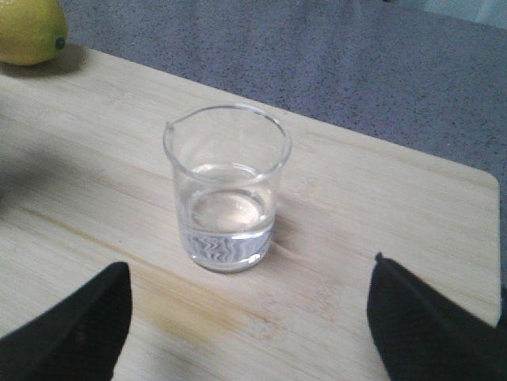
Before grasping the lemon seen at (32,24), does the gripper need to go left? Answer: Yes.
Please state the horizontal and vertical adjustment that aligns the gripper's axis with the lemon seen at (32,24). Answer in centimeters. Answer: 14.3 centimeters to the left and 7.7 centimeters up.
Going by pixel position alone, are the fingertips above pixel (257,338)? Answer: Yes.
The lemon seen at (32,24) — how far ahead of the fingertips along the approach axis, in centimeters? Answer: About 17.7 centimeters.
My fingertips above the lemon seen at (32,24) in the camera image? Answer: No.
